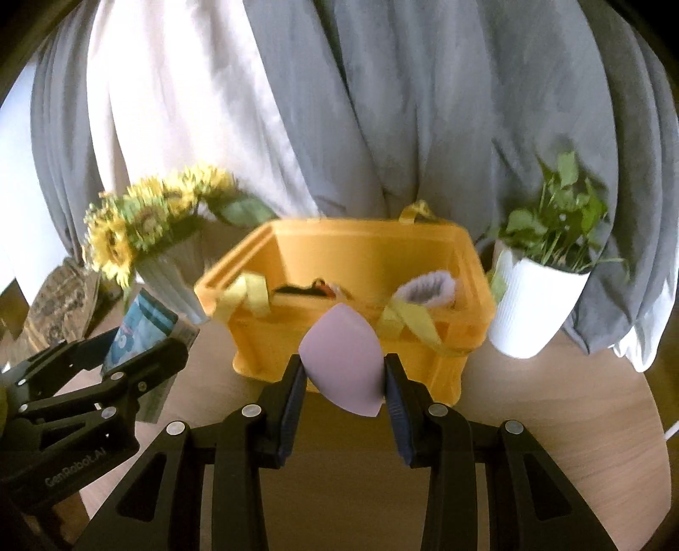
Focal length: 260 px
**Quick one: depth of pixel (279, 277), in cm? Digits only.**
40.2

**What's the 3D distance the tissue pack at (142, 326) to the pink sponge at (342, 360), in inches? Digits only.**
4.2

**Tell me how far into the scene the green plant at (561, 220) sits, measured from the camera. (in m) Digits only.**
0.202

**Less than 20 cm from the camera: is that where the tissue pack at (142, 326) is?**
yes

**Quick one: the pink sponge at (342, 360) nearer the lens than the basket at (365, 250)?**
yes

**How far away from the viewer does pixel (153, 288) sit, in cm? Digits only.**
33.8

